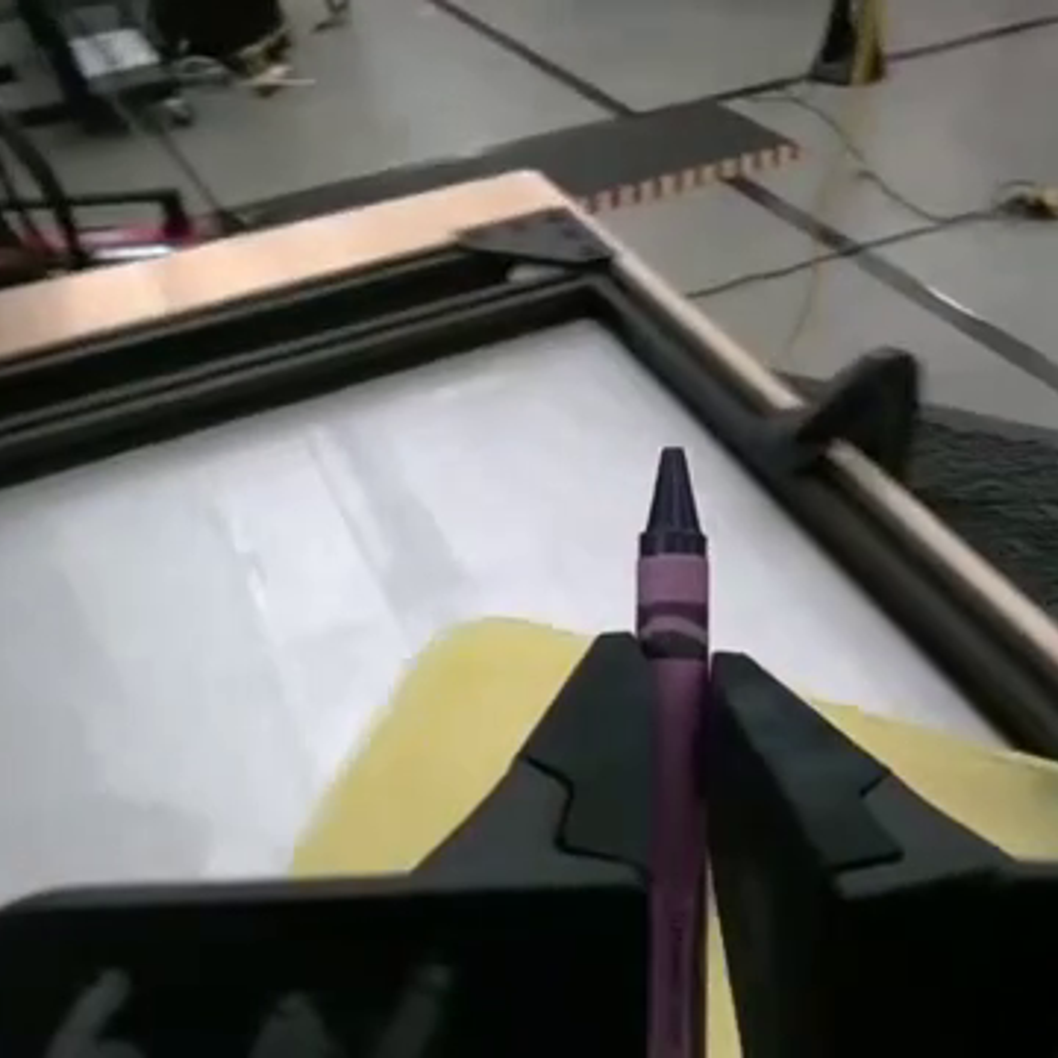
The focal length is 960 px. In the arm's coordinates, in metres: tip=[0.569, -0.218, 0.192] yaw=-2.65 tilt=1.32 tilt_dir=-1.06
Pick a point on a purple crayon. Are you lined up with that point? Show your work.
Purple crayon: pixel (668, 633)
Spot straight below the gripper: (674, 694)
Offset right in the picture ≈ -0.001 m
Offset up in the picture ≈ 0.000 m
Picture right, in the arm's axes = (cos(yaw), sin(yaw)) = (cos(-2.65), sin(-2.65)) = (-0.882, -0.472)
Picture up, in the arm's axes = (-sin(yaw), cos(yaw)) = (0.472, -0.882)
Move = offset right × picture right + offset up × picture up = -0.001 × (-0.882, -0.472) + 0.000 × (0.472, -0.882) = (0.001, 0.000) m
Goal = tip + move = (0.569, -0.218) + (0.001, 0.000) = (0.570, -0.218) m
Length of the move = √(0.001² + 0.000²) = 0.001 m
Lined up (within 0.02 m)? 0.001 < 0.02, so yes
